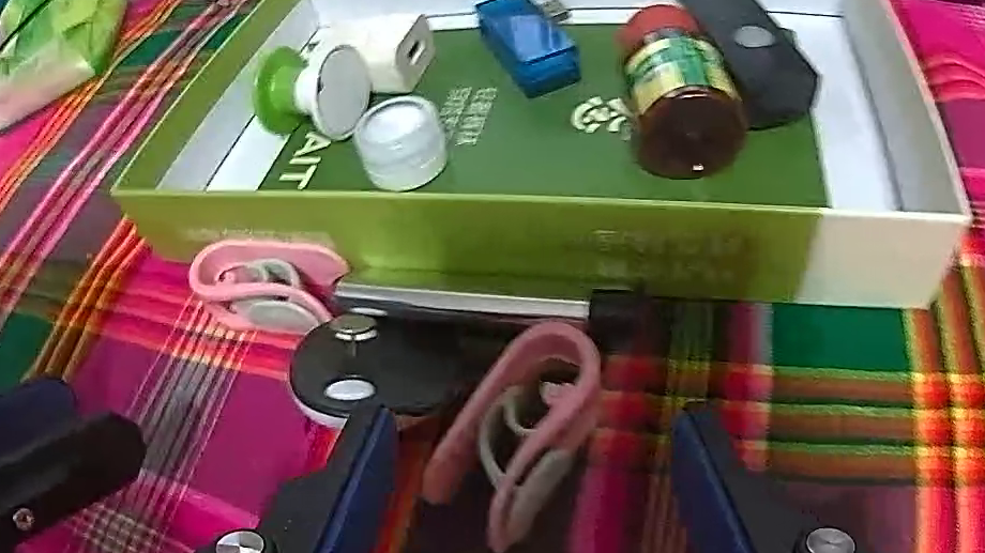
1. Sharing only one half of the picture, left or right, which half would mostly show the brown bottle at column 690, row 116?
right
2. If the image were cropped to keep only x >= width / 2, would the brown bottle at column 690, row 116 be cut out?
no
